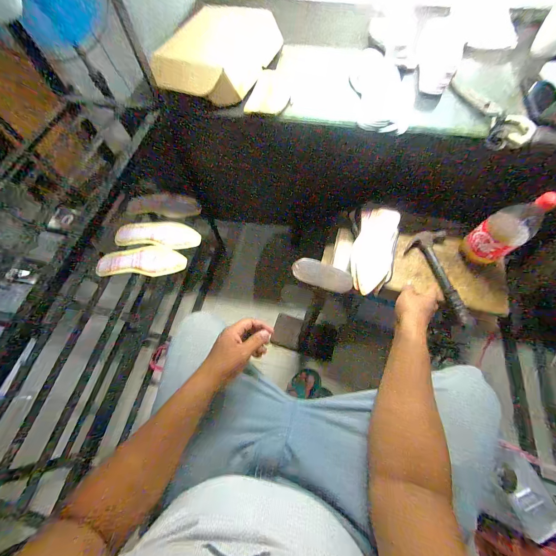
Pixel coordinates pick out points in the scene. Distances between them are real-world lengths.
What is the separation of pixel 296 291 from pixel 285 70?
677 millimetres

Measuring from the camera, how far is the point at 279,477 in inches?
15.54

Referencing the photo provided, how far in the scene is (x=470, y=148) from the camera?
1.862 ft

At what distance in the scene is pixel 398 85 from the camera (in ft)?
2.14

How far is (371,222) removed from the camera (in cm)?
68.2

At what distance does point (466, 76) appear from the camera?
2.132 ft

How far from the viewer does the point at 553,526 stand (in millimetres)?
557

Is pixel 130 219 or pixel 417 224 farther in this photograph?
pixel 130 219

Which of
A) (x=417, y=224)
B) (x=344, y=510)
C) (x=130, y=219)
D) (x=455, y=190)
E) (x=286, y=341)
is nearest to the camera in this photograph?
(x=344, y=510)

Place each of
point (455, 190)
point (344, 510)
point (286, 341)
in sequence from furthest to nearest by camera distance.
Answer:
point (286, 341) → point (455, 190) → point (344, 510)

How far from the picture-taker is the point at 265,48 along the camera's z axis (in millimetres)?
641

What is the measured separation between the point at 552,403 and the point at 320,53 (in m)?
1.20

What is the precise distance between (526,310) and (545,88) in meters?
0.60

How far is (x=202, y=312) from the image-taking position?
1.04m

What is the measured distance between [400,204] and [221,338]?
0.58 metres

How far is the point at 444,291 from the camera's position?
2.095 ft

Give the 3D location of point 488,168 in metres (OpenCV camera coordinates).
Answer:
(0.458, -0.238, 0.555)

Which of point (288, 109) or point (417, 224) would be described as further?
point (417, 224)

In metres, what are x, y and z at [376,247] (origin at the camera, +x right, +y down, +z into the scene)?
(0.253, -0.077, 0.653)

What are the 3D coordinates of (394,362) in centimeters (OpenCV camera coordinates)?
(20.0, 14.5, 43.6)

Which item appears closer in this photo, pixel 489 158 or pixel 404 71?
pixel 489 158

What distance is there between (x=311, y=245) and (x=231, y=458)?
24.48 inches

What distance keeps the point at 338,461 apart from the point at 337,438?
0.106 ft
